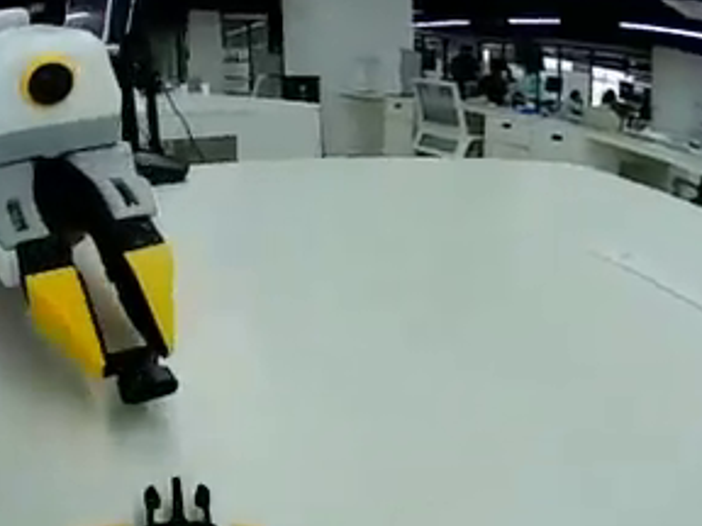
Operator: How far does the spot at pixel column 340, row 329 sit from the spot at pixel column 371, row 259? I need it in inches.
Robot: Estimated: 4.2 inches.
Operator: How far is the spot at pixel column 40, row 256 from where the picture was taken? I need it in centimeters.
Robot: 18.2 centimeters from the camera.
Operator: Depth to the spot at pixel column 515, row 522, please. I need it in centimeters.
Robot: It's roughly 14.9 centimeters from the lens.
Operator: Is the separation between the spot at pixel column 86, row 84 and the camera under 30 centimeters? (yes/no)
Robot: yes
